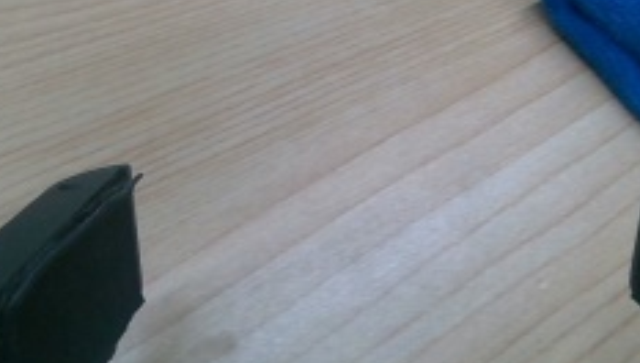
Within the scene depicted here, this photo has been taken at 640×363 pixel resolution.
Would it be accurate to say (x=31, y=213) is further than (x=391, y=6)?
No

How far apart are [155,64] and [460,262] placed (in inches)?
3.54

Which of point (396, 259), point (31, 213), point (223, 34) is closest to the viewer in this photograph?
point (31, 213)

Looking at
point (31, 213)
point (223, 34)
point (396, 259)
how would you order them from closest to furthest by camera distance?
point (31, 213) < point (396, 259) < point (223, 34)

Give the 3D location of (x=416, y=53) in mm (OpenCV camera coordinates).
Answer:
(26, -35, 162)

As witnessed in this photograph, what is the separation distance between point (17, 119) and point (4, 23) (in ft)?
0.10

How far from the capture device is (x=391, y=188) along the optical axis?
142mm

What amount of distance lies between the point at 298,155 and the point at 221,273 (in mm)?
34

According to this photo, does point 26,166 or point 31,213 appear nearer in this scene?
point 31,213

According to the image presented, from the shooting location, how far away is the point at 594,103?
0.16 m

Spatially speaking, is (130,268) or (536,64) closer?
(130,268)

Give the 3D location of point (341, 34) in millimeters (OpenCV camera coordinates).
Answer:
(6, -40, 163)

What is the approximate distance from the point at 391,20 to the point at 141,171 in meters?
0.08

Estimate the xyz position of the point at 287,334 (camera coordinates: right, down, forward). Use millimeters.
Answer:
(-7, 31, 124)

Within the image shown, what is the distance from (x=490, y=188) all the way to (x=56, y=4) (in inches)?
4.85

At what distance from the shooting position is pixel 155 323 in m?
0.12

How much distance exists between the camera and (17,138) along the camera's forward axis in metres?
0.14

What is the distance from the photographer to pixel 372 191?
0.14 metres

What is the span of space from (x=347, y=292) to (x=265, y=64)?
6.4 cm

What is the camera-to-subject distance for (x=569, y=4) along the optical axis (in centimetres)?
16.3

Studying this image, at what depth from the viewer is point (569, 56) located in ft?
0.55

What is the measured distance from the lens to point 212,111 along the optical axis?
0.484 ft

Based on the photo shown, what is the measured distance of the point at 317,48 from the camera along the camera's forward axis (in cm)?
16.0
